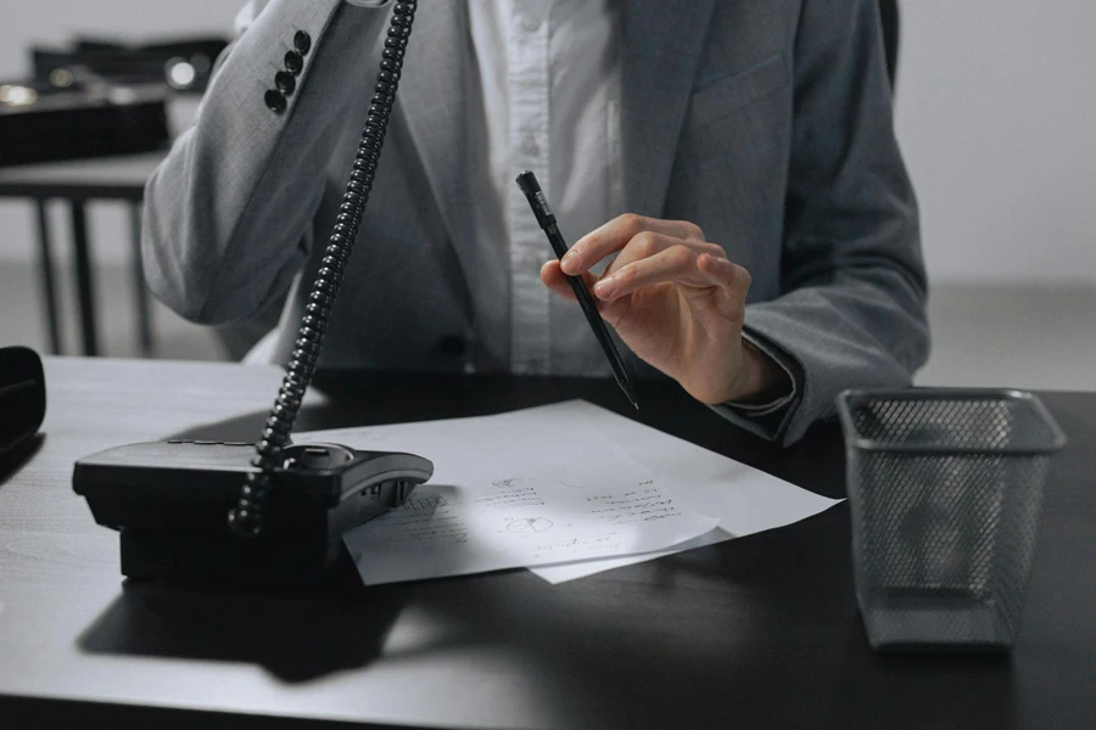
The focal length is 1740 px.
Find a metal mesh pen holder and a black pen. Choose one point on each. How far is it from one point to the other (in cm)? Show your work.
Metal mesh pen holder: at (945, 510), depth ≈ 76.7 cm
Black pen: at (576, 282), depth ≈ 96.5 cm
Gap in the image plane ≈ 19.3 cm
Depth gap = 96.5 − 76.7 = 19.8 cm
Straight-line distance = √(gap in the image plane² + depth gap²) = √(19.3² + 19.8²) = 27.7 cm
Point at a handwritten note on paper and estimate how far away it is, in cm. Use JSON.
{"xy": [514, 501], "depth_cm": 91.2}
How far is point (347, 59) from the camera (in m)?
1.076
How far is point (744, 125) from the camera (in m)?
1.237
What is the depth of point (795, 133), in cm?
125.6
